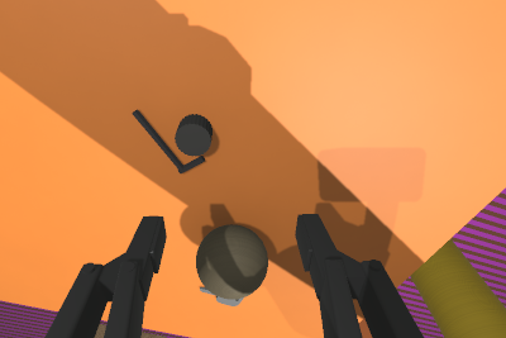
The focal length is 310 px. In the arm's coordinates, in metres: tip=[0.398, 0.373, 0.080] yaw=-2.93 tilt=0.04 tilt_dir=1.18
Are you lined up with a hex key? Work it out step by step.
Hex key: at (165, 146)
Spot straight below the gripper: (232, 144)
Error right in the picture ~ -0.046 m
Error up in the picture ~ 0.002 m
Picture right, in the arm's axes = (cos(yaw), sin(yaw)) = (cos(-2.93), sin(-2.93)) = (-0.978, -0.210)
Picture up, in the arm's axes = (-sin(yaw), cos(yaw)) = (0.210, -0.978)
Move = error right * picture right + error up * picture up = -0.046 * (-0.978, -0.210) + 0.002 * (0.210, -0.978) = (0.045, 0.008) m
Goal = tip + move = (0.398, 0.373) + (0.045, 0.008) = (0.443, 0.381) m
Length of the move = sqrt(0.045**2 + 0.008**2) = 0.046 m
Lined up (within 0.02 m)? 0.046 >= 0.02, so no
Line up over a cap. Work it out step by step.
Cap: at (194, 134)
Spot straight below the gripper: (232, 144)
Error right in the picture ~ -0.023 m
Error up in the picture ~ 0.016 m
Picture right, in the arm's axes = (cos(yaw), sin(yaw)) = (cos(-2.93), sin(-2.93)) = (-0.978, -0.210)
Picture up, in the arm's axes = (-sin(yaw), cos(yaw)) = (0.210, -0.978)
Move = error right * picture right + error up * picture up = -0.023 * (-0.978, -0.210) + 0.016 * (0.210, -0.978) = (0.026, -0.011) m
Goal = tip + move = (0.398, 0.373) + (0.026, -0.011) = (0.424, 0.362) m
Length of the move = sqrt(0.026**2 + (-0.011)**2) = 0.028 m
Lined up before moving (within 0.02 m)? 0.028 >= 0.02, so no
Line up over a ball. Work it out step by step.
Ball: at (232, 261)
Spot straight below the gripper: (232, 144)
Error right in the picture ~ 0.000 m
Error up in the picture ~ -0.066 m
Picture right, in the arm's axes = (cos(yaw), sin(yaw)) = (cos(-2.93), sin(-2.93)) = (-0.978, -0.210)
Picture up, in the arm's axes = (-sin(yaw), cos(yaw)) = (0.210, -0.978)
Move = error right * picture right + error up * picture up = 0.000 * (-0.978, -0.210) + (-0.066) * (0.210, -0.978) = (-0.014, 0.065) m
Goal = tip + move = (0.398, 0.373) + (-0.014, 0.065) = (0.384, 0.438) m
Length of the move = sqrt((-0.014)**2 + 0.065**2) = 0.066 m
Lined up before moving (within 0.02 m)? 0.066 >= 0.02, so no
